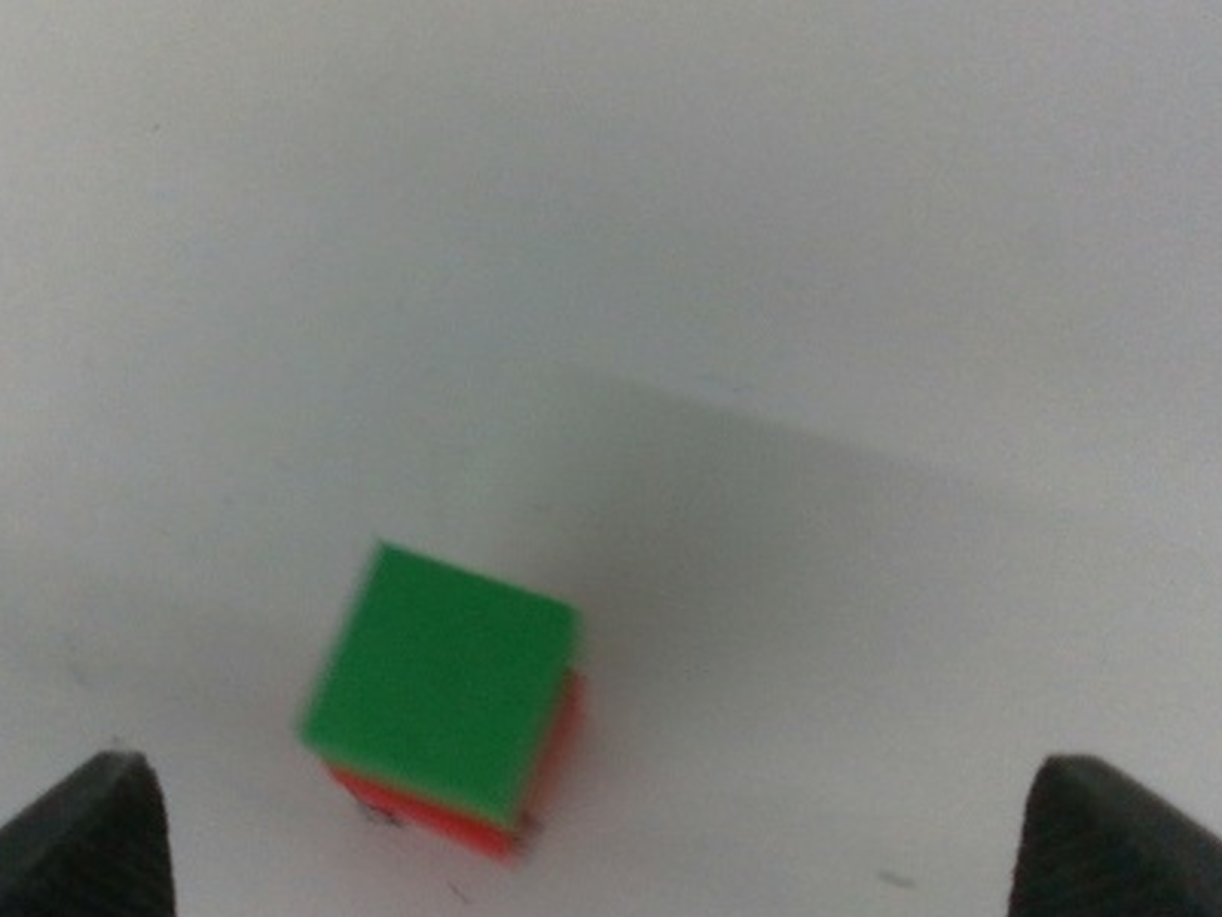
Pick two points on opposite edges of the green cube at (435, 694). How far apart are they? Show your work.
Physical span ≈ 5.2 cm
Endpoints: (331, 654), (553, 740)
Span in pixels = √((553 - 331)² + (740 - 654)²) = 238 px
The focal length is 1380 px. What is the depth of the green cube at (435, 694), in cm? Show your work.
Depth = focal length × physical span / span in pixels = 1380 × 5.2 / 238 = 30.2 cm
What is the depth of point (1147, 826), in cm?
10.1
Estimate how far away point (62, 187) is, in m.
0.46
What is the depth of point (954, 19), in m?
0.46
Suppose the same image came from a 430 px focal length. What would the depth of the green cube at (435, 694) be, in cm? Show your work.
Depth = focal length × physical span / span in pixels = 430 × 5.2 / 238 = 9.4 cm
